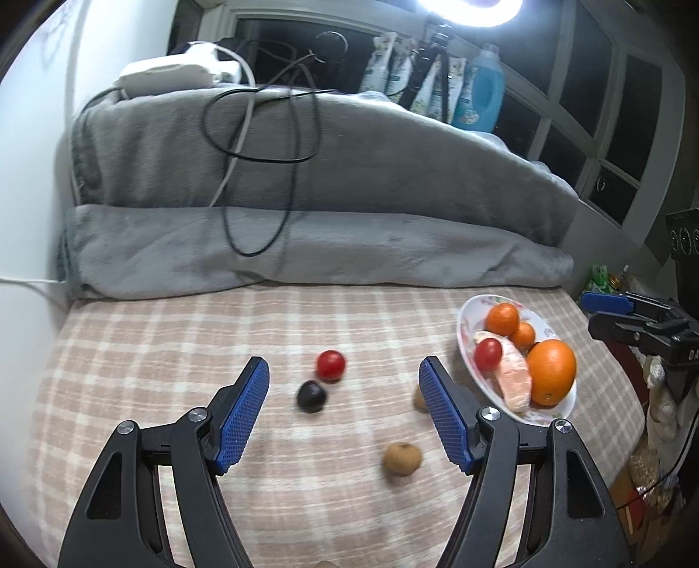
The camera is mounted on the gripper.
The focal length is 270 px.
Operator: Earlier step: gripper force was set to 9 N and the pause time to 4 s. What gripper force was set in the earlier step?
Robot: 9 N
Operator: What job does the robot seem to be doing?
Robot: It seems to be sorting or gathering fruit and other small round food items.
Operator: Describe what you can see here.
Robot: Black gripper fingers with blue pads reach over a checked surface with small round items and a bowl on it, in front of grey fabric and dark windows.
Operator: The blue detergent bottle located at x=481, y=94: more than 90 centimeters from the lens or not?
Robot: No
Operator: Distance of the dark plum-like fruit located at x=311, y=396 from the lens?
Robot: 19.0 centimeters
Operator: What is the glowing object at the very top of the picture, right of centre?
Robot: A ring light
